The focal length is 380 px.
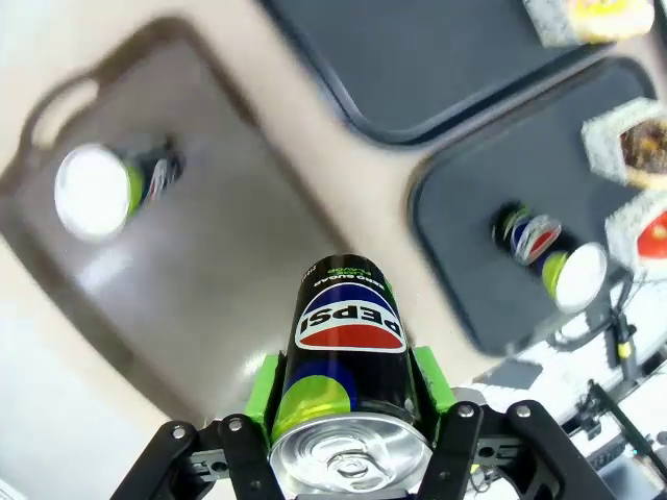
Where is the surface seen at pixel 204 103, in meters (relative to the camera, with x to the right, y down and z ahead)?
(-0.108, -0.132, 0.266)

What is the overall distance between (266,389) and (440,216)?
10.15 inches

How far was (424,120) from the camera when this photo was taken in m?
0.294

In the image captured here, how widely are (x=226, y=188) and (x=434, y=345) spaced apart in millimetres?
272

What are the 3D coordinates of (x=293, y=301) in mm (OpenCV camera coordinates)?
(-45, 31, 356)

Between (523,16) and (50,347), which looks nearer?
(523,16)

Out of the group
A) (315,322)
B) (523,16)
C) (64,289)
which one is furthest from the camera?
(64,289)

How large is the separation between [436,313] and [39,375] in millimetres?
506

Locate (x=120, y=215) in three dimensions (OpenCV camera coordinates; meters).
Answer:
(-0.123, -0.030, 0.184)

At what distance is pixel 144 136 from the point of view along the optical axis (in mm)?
270

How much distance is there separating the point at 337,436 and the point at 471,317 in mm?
327

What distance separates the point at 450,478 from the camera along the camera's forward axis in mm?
77

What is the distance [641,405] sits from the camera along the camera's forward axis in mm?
747

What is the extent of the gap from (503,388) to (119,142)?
0.728 meters

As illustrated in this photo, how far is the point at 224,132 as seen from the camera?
279mm

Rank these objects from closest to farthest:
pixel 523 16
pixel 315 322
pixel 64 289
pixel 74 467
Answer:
pixel 315 322
pixel 523 16
pixel 64 289
pixel 74 467

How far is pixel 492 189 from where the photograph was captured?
32.8cm

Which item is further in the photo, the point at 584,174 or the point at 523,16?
the point at 584,174

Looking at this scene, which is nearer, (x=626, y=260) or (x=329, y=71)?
(x=329, y=71)

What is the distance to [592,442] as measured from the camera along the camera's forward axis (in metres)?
0.768

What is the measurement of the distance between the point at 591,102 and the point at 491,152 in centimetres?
13.4

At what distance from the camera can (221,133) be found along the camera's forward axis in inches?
11.00

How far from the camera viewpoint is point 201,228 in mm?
313
